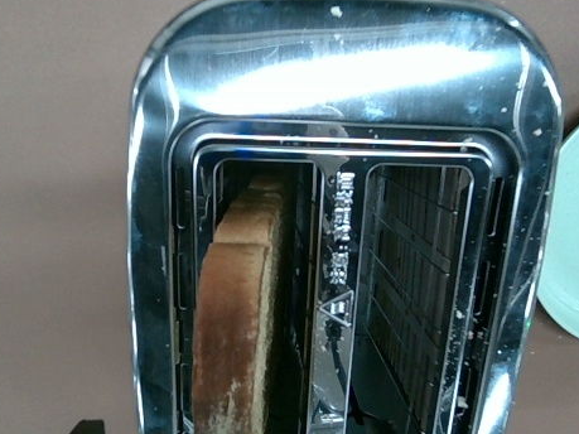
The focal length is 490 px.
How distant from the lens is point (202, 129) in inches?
6.27

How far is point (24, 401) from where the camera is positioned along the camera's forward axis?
1.233 ft

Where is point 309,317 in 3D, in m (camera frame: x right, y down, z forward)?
(0.007, 0.038, 0.182)

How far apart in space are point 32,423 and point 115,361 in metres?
0.093

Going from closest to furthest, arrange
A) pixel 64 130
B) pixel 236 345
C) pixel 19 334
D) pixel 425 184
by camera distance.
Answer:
1. pixel 236 345
2. pixel 425 184
3. pixel 64 130
4. pixel 19 334

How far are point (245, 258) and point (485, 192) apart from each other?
88mm

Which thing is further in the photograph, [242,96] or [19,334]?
[19,334]

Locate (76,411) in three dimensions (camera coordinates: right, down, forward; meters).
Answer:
(-0.174, 0.159, 0.381)

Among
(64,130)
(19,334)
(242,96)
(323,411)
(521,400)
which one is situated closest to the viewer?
(242,96)

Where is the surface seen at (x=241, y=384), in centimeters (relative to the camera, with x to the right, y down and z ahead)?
(-1.4, 4.8, 13.6)

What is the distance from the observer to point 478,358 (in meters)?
0.187

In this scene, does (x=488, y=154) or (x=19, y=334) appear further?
(x=19, y=334)

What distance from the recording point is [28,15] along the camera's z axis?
0.316m

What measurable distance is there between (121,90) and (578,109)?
317 mm

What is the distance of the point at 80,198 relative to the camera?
1.126 ft

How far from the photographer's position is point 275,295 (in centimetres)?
17.6

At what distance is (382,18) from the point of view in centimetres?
15.7

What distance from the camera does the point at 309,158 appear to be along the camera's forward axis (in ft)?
0.542

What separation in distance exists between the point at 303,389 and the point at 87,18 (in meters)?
0.273

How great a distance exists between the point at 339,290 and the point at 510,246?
2.47 inches

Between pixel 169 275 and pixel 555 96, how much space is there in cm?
14.3

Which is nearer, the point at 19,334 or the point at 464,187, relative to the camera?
the point at 464,187

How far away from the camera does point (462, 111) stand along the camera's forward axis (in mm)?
165
